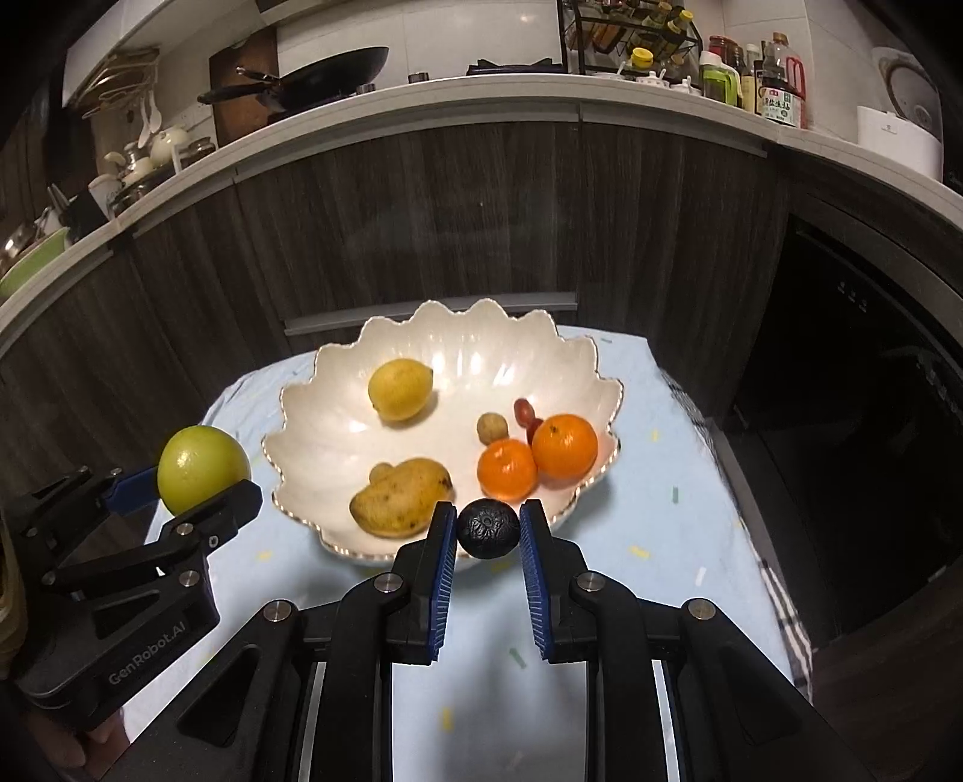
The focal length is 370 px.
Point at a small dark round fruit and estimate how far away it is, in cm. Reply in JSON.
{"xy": [487, 529], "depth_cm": 11.5}
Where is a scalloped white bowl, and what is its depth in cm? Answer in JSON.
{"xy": [313, 385], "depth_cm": 32.3}
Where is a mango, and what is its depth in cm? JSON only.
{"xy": [402, 496], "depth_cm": 24.5}
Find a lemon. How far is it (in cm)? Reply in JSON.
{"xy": [400, 389], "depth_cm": 31.5}
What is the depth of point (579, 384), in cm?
31.1
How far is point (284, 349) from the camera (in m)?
0.707
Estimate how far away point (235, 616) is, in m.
0.209
